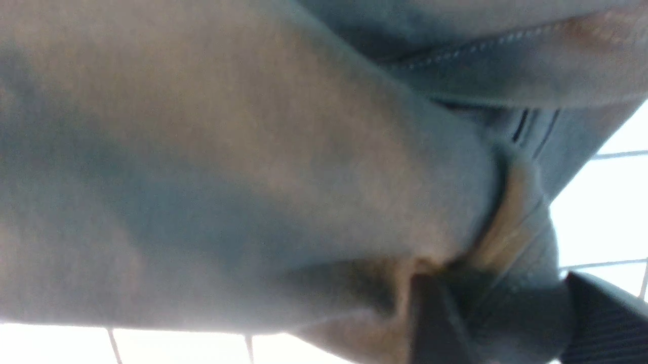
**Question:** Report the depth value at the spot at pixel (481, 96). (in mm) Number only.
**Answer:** 117

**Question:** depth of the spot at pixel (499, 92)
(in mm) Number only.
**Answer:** 117

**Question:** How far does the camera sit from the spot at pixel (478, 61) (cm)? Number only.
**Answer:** 11.7

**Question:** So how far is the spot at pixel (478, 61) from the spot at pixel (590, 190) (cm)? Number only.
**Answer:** 5.7

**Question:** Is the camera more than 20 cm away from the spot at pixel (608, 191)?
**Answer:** No

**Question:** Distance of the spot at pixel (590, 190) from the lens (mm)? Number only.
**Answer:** 140

